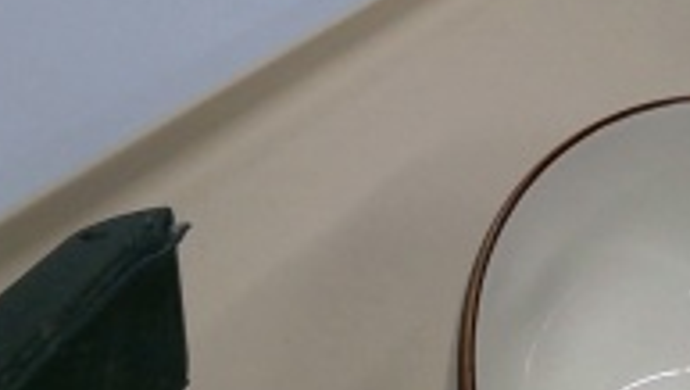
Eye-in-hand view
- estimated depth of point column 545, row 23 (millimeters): 240
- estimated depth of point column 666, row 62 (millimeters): 234
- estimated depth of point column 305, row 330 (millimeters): 169
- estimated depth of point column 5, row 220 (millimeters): 169
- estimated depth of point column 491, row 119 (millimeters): 212
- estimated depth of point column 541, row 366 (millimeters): 165
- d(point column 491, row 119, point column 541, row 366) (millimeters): 75
